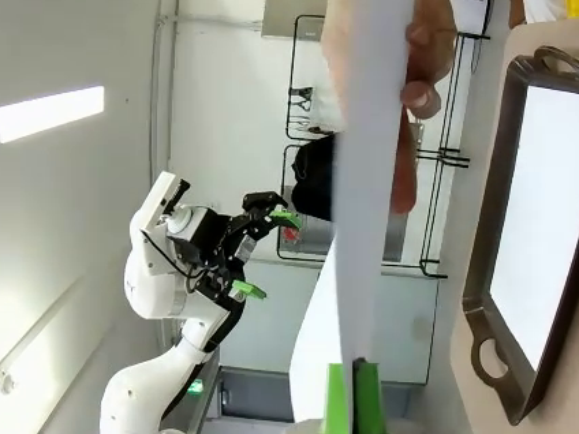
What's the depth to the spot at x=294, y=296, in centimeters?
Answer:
From the lens, the spot at x=294, y=296 is about 456.2 cm away.
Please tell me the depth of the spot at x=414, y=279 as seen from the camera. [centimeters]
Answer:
The estimated depth of the spot at x=414, y=279 from the camera is 422.3 cm.
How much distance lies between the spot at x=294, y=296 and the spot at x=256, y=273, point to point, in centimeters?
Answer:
The straight-line distance between the spot at x=294, y=296 and the spot at x=256, y=273 is 41.8 cm.
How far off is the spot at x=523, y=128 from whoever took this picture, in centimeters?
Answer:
Measured from the camera, the spot at x=523, y=128 is 57.5 cm away.
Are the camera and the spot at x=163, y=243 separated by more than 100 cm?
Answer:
No
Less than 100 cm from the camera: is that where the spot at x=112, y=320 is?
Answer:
No
